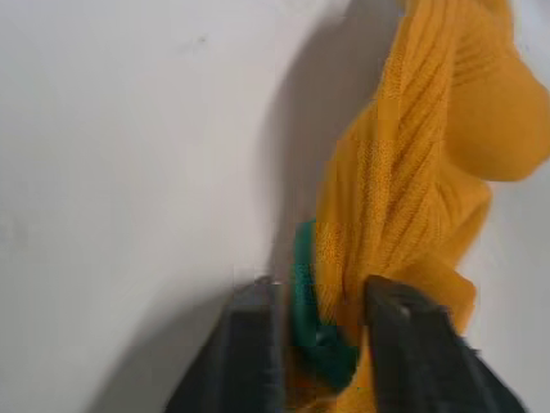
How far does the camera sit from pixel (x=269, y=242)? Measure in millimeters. about 112 millimeters
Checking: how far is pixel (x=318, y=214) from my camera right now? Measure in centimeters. about 10.2 centimeters
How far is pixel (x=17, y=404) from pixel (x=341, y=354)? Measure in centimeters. about 5.5 centimeters
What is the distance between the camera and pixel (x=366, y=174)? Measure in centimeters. about 10.1 centimeters
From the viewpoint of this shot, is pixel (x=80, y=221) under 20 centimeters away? yep
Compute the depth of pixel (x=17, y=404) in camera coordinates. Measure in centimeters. about 7.4 centimeters
